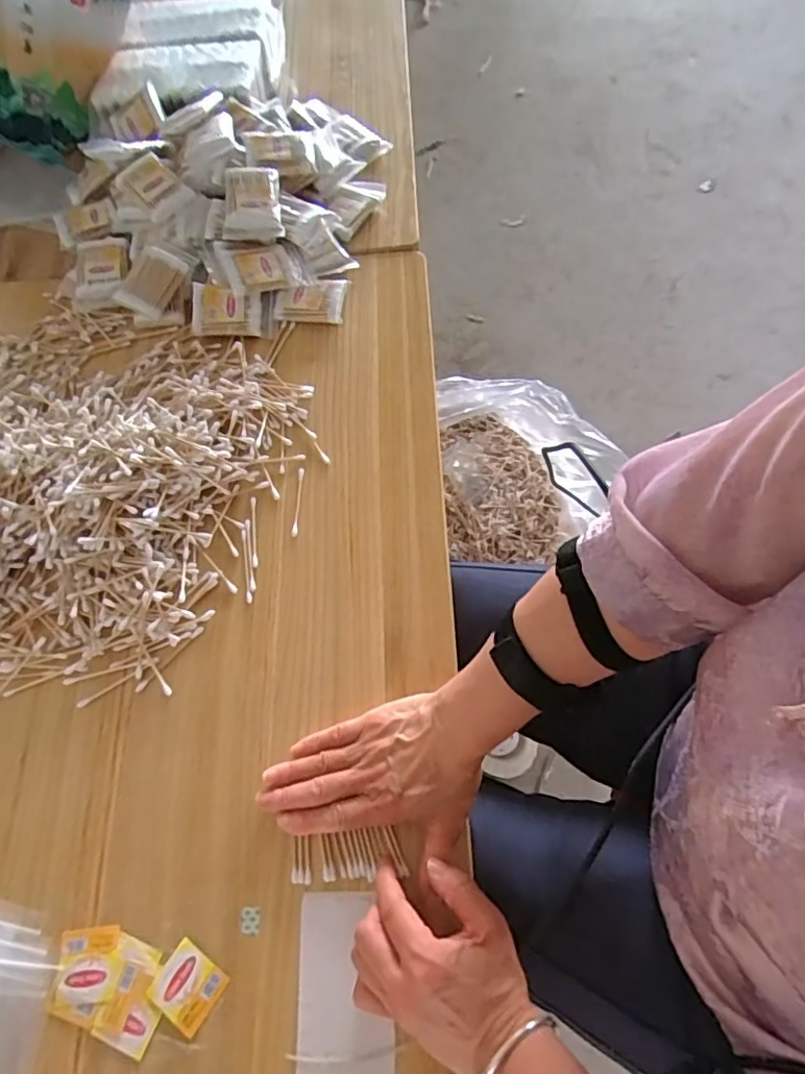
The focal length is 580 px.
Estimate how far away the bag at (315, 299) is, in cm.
67.3
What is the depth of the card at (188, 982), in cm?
41.4
